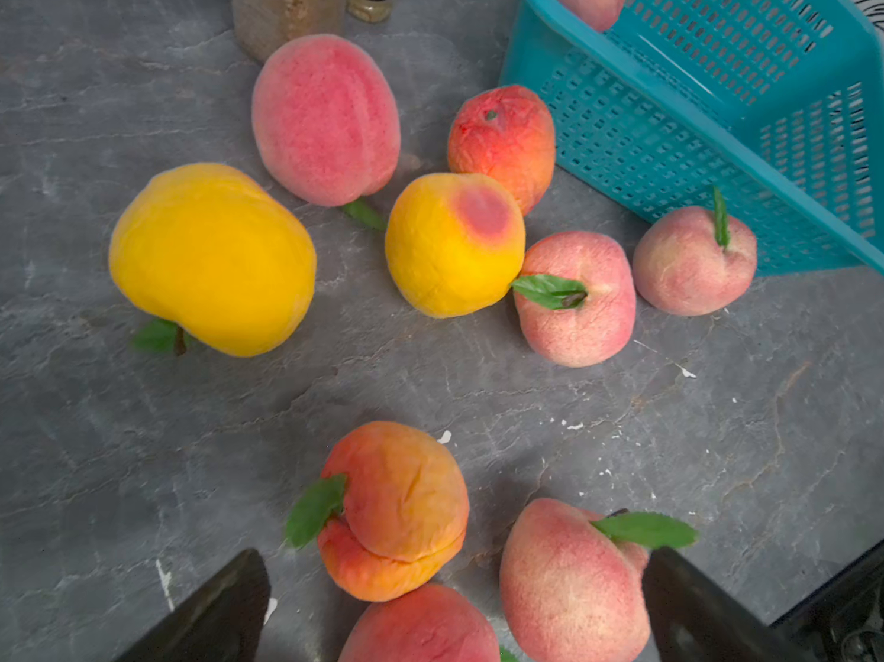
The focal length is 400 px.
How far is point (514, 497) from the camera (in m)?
0.250
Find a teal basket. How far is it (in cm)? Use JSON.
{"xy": [731, 91], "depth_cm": 42.5}
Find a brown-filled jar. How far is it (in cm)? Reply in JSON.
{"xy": [281, 12], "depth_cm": 20.7}
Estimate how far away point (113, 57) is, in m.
0.218
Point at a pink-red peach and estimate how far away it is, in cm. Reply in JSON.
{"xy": [325, 113], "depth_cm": 18.1}
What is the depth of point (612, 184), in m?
0.317
